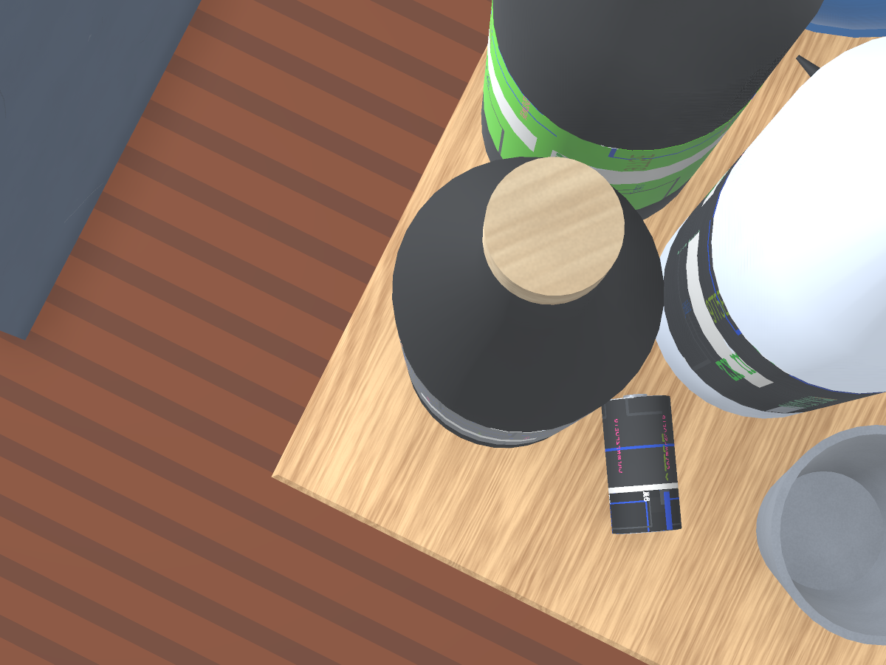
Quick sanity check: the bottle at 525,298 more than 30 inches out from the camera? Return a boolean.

False

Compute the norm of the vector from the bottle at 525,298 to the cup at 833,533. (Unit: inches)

12.4

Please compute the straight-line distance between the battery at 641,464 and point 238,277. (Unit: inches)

29.7

